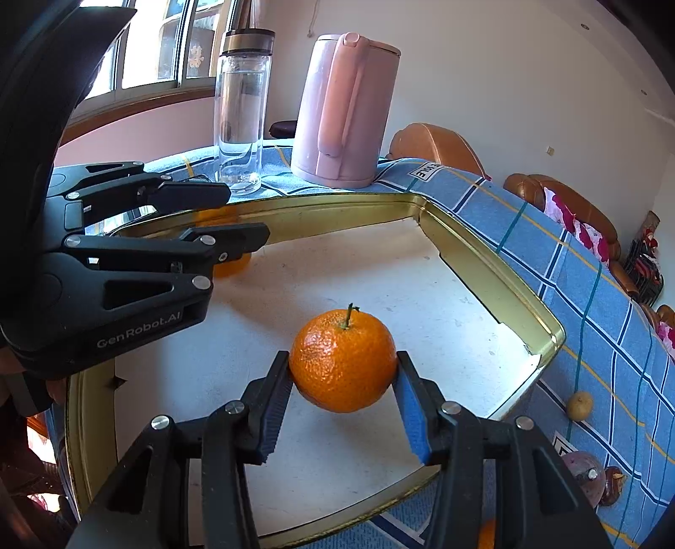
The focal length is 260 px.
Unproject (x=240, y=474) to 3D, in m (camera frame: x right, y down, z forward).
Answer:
(-0.025, 0.046, 0.050)

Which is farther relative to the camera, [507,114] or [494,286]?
[507,114]

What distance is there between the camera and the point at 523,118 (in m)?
1.571

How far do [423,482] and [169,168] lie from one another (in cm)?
42.8

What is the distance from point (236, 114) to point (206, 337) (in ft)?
0.808

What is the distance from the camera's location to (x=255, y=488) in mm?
87

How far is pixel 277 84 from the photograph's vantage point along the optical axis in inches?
67.84

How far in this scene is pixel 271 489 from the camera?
3.49 inches

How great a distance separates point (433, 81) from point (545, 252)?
7.400 ft

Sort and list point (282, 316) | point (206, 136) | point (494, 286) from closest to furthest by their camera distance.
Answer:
1. point (282, 316)
2. point (494, 286)
3. point (206, 136)

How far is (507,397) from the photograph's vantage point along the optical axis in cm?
13.9

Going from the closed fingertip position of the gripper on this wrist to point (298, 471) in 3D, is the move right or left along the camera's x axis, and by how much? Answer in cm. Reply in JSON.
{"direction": "left", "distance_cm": 2.1}

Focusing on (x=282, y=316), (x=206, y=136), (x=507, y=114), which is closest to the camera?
(x=282, y=316)

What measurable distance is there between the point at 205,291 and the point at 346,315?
0.185 ft

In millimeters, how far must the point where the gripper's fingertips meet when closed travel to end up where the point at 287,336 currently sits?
42

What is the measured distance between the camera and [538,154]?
1.761 meters

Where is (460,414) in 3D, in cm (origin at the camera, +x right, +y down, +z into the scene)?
(3.7, 3.9, 6.8)

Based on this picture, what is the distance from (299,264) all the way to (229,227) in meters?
0.087

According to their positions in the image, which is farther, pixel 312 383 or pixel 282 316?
pixel 282 316

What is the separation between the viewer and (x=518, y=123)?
163.1cm

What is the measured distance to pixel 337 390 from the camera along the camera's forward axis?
90 mm

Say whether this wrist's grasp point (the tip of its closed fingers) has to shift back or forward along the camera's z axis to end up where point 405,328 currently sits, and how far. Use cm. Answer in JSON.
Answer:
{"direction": "forward", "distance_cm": 4.6}

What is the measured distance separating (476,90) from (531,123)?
655 millimetres

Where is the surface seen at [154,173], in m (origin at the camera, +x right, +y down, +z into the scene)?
(-0.111, -0.070, 0.113)

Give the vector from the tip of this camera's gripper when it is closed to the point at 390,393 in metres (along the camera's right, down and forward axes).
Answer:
(0.027, 0.022, 0.008)

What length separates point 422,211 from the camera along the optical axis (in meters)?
0.246

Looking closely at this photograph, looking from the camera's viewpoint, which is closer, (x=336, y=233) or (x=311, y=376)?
(x=311, y=376)
